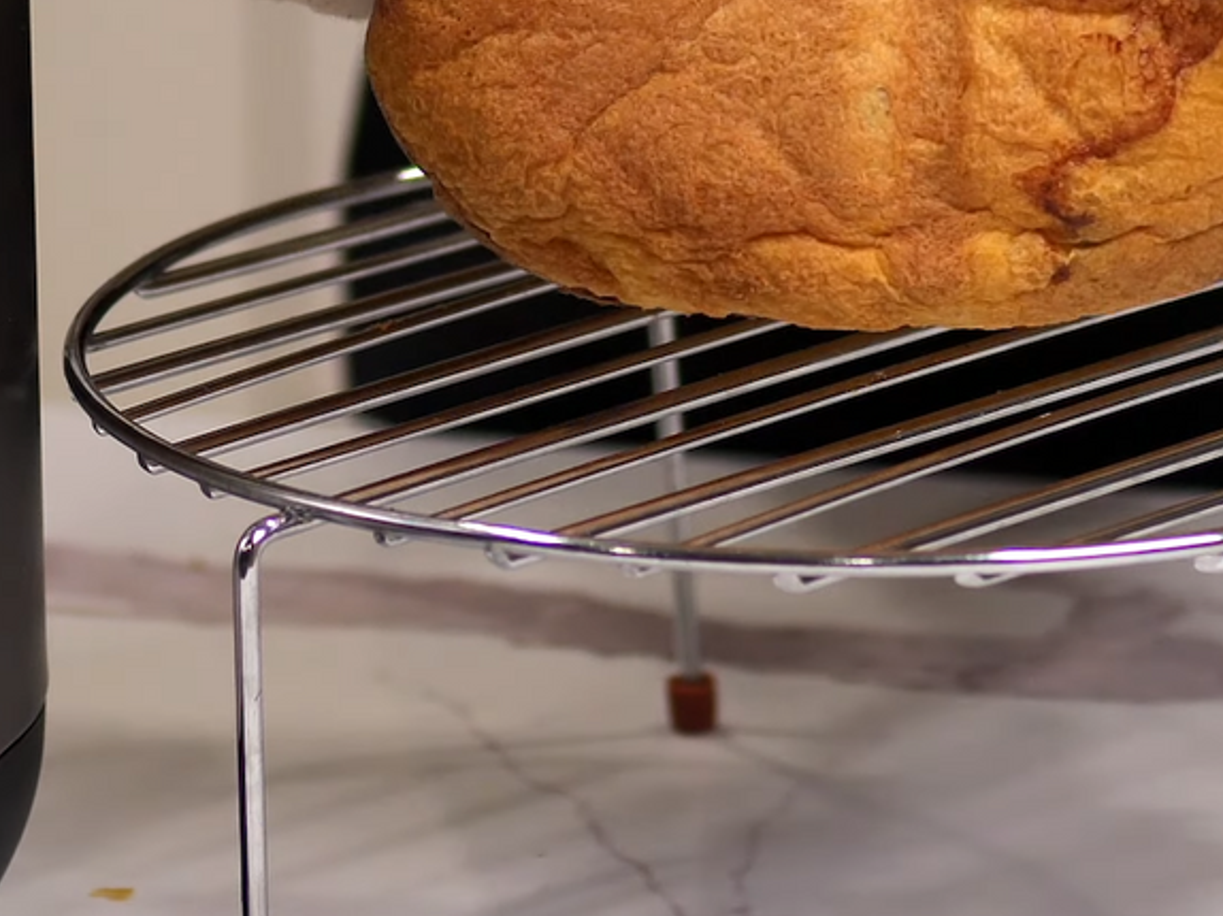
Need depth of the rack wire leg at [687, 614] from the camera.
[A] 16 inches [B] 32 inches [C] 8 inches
B
